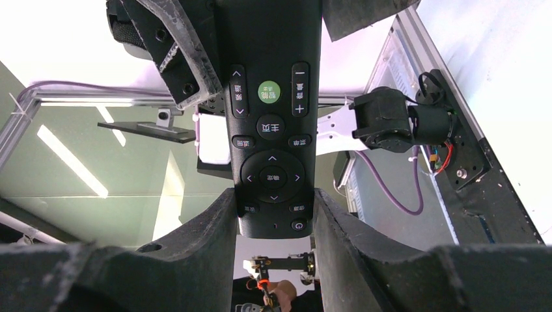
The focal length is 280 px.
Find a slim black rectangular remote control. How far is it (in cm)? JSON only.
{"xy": [269, 30], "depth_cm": 10.0}
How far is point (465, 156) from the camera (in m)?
0.395
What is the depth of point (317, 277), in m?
1.050
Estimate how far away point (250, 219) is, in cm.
13.6
